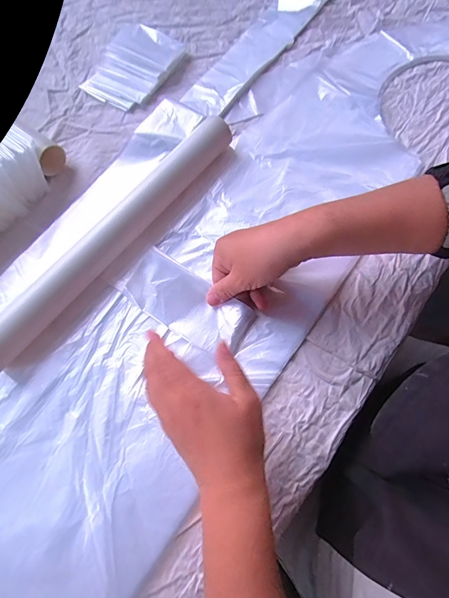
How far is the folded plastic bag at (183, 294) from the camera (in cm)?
34.5
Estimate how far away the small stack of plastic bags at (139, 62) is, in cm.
45.8
